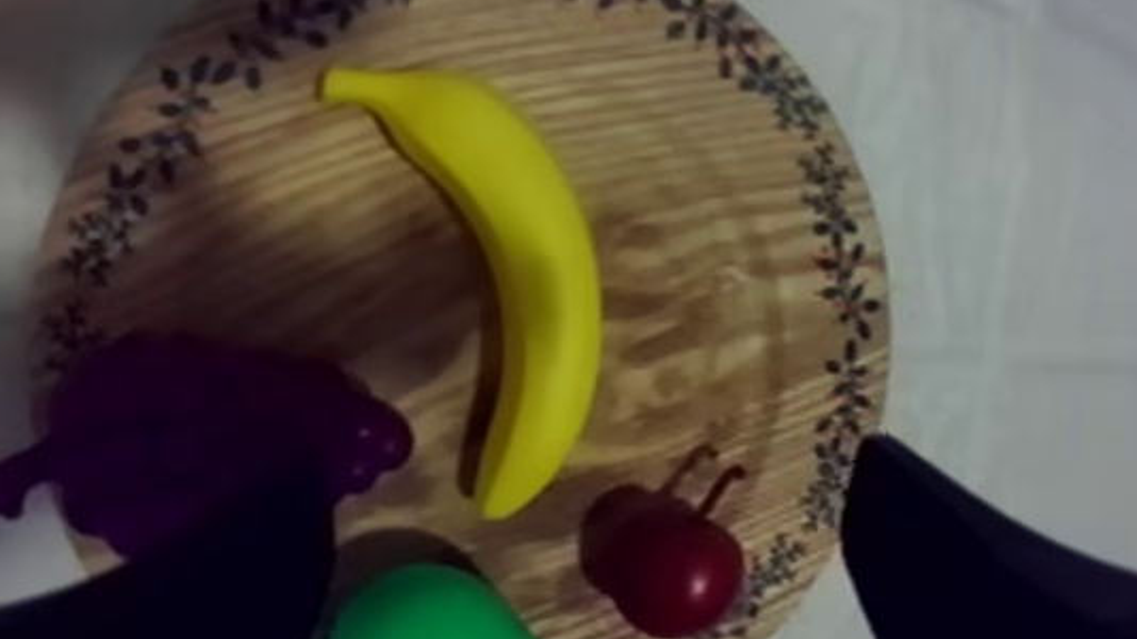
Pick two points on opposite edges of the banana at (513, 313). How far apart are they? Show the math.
Actual size ≈ 12.9 cm
Opposite edges: (420, 72), (567, 453)
Size in the image = sqrt((567 - 420)^2 + (453 - 72)^2) = 408 px
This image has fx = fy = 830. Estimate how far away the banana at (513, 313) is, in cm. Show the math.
Distance from the camera = focal length * actual size / size in the image = 830 * 12.9 / 408 = 26.2 cm
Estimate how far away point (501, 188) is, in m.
0.24
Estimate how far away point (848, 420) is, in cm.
33.2
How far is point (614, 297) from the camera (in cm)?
29.9
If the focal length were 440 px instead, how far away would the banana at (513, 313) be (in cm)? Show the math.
Distance from the camera = focal length * actual size / size in the image = 440 * 12.9 / 408 = 13.9 cm
